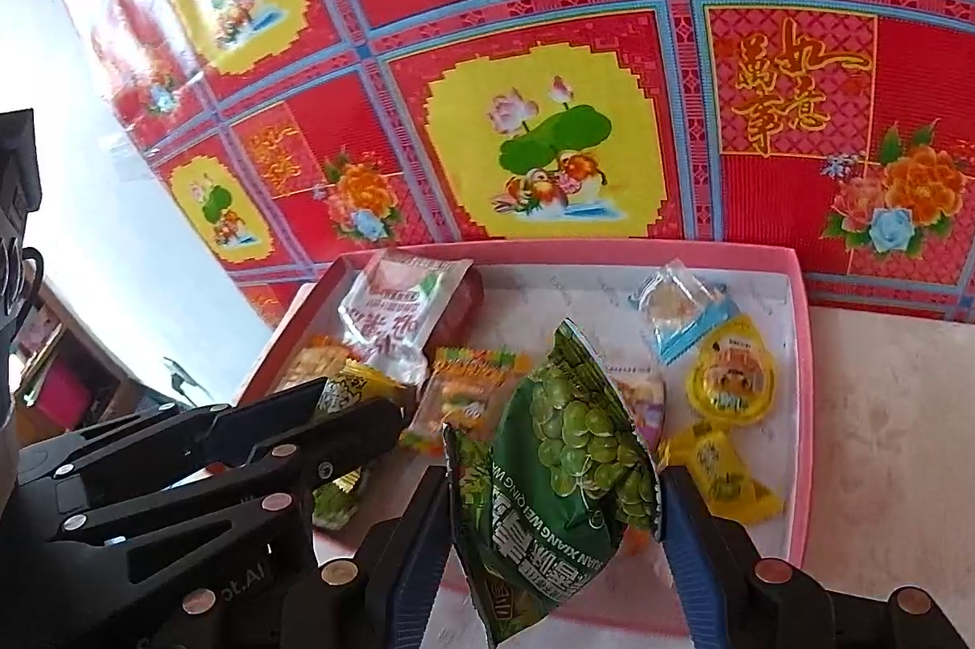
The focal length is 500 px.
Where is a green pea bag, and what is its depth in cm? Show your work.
Location: (547, 500)
Edges: (456, 551), (628, 409)
Apparent span = sqrt((628 - 456)**2 + (551 - 409)**2) = 223 px
Actual span ~ 5.0 cm
Distance from the camera = focal length * actual span / apparent span = 500 * 5.0 / 223 = 11.2 cm
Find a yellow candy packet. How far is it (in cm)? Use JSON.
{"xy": [730, 493], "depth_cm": 16.1}
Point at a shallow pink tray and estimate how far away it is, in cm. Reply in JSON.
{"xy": [632, 595], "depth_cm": 16.2}
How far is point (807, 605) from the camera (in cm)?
6.3
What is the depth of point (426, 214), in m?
0.270
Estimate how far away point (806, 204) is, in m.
0.193
